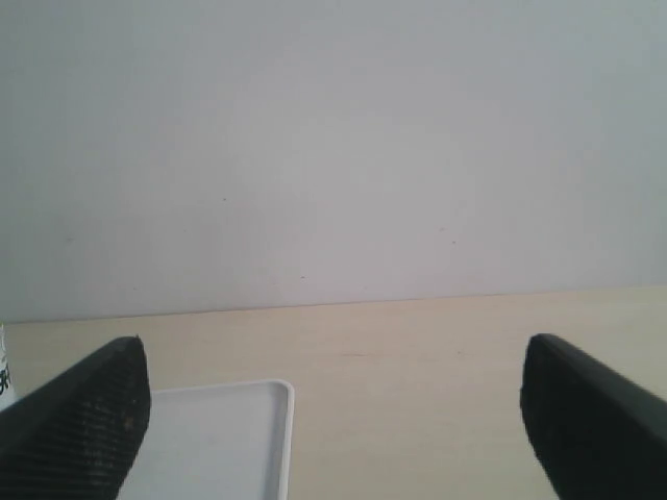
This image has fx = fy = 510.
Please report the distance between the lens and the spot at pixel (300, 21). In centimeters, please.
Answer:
About 60.0 centimeters from the camera.
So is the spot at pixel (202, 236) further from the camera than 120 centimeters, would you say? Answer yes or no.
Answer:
No
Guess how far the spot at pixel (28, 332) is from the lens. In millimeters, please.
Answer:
The camera is 746 millimeters from the spot at pixel (28, 332).
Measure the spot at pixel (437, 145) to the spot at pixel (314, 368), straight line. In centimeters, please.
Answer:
It's about 30.9 centimeters.
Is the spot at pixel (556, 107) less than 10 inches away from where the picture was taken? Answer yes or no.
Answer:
No
